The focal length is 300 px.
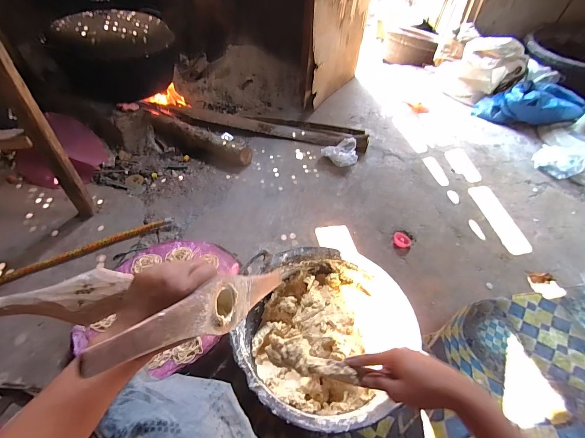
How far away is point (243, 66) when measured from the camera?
187.4 cm

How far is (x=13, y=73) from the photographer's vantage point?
2.488 ft

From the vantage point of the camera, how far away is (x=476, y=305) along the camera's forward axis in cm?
90.9

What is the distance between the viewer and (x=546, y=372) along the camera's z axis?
817 mm

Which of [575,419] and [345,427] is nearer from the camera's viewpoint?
[345,427]

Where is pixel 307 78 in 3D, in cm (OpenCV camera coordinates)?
(7.6, -72.4, 155.1)

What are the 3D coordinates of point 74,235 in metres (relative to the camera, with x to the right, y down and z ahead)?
(-0.766, 0.057, 1.061)

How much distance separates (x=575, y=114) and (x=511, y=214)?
35.63 inches

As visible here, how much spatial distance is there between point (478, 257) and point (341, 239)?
0.49 m

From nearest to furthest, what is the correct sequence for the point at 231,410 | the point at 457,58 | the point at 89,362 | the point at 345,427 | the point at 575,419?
the point at 89,362
the point at 231,410
the point at 345,427
the point at 575,419
the point at 457,58

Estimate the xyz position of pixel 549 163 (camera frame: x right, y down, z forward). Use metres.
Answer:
(1.227, -0.264, 1.439)

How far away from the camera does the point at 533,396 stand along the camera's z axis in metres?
0.77

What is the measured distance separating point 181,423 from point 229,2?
206.2 centimetres

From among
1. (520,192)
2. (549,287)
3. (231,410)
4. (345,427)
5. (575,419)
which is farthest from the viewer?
(520,192)

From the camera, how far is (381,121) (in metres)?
1.69

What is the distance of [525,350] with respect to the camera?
0.86m

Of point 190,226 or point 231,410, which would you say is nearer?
point 231,410

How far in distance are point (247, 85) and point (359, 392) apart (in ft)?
5.66

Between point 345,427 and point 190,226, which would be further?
point 190,226

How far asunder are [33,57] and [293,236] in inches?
72.08

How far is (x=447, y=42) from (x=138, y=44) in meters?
1.96

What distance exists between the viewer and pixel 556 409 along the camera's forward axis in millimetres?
755

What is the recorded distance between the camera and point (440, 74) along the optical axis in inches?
80.79
